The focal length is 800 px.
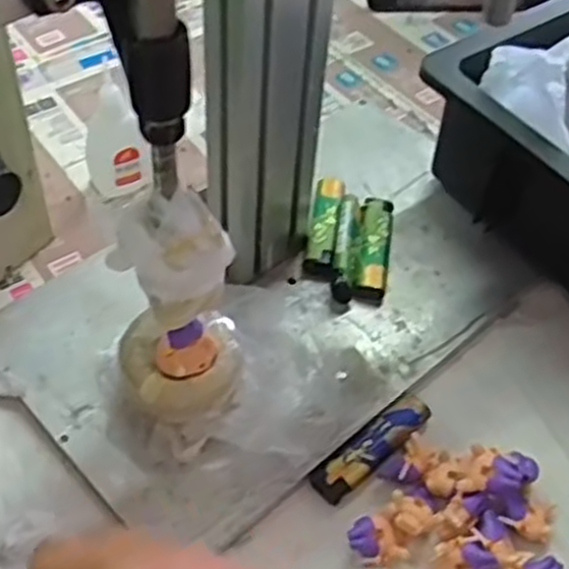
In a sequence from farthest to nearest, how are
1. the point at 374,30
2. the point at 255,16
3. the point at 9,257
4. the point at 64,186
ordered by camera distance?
the point at 374,30, the point at 64,186, the point at 9,257, the point at 255,16

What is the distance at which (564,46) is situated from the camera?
53.8 centimetres

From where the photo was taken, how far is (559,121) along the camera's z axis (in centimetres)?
46.1

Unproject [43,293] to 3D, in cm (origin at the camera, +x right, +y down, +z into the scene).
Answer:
(-14.8, 0.6, 48.3)

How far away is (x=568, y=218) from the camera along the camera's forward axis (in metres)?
0.47

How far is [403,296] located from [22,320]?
0.23 meters

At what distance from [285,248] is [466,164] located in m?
0.13

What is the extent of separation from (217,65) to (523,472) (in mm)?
258

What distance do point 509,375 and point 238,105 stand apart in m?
0.23

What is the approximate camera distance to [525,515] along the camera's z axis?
1.342 ft

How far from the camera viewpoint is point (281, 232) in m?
0.50

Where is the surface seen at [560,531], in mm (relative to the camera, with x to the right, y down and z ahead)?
(142, 128, 421)

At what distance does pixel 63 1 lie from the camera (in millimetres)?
257

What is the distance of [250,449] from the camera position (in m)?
0.42

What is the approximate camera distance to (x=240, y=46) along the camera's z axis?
0.37 meters

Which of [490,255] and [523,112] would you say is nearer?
[523,112]

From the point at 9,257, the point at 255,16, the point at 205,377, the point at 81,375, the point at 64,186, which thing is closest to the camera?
the point at 255,16

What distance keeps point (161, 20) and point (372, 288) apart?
0.893ft

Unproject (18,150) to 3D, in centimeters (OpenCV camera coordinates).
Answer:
(-15.7, -8.0, 46.5)

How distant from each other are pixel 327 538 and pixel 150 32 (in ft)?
0.89

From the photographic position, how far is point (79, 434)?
1.413 feet

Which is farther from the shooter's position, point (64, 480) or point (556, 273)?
point (556, 273)

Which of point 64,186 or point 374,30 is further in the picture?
point 374,30
